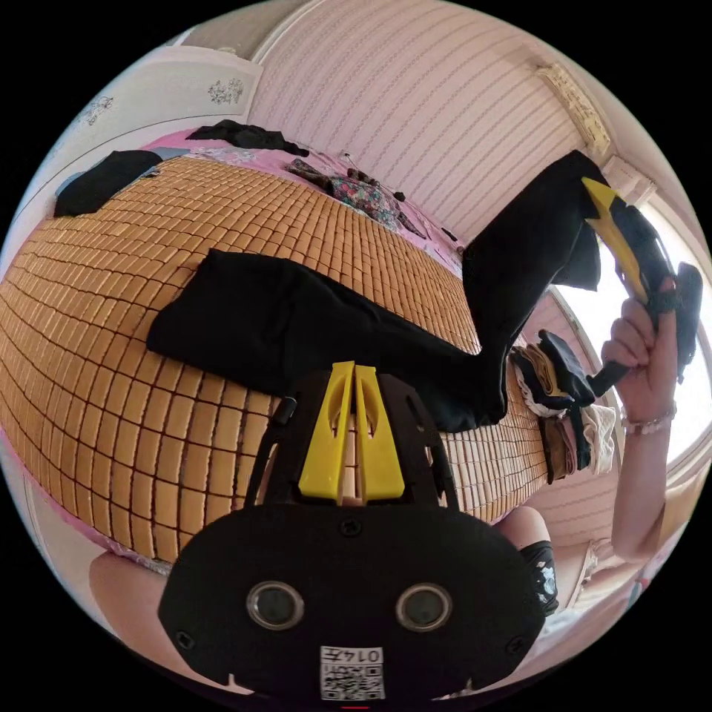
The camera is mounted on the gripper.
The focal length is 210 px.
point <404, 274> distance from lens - 25.0 in
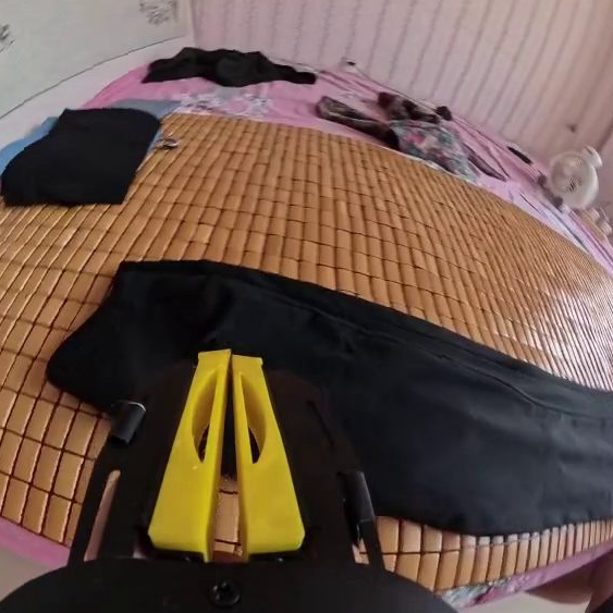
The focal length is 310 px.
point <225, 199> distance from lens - 22.1 in
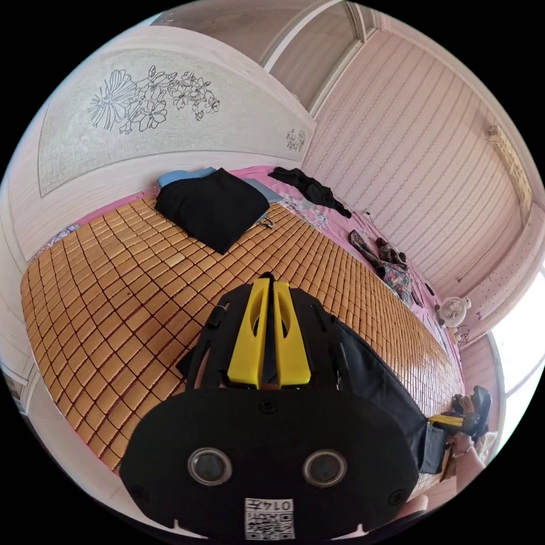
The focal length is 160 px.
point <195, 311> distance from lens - 11.5 in
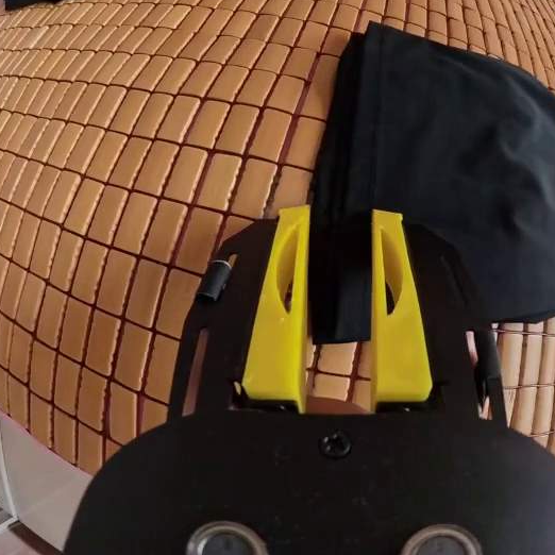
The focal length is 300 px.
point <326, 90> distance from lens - 9.7 in
